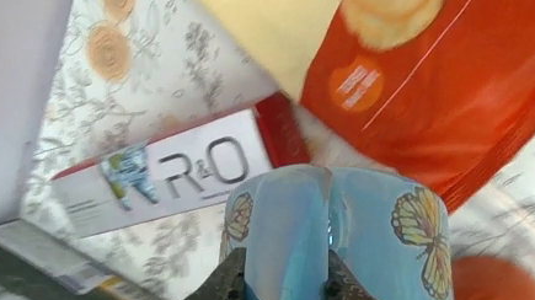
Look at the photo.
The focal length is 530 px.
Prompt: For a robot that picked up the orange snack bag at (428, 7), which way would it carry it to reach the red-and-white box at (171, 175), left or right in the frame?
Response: left

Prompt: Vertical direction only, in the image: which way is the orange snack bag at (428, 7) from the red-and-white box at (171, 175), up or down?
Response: up

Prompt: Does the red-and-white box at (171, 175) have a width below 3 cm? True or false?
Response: false

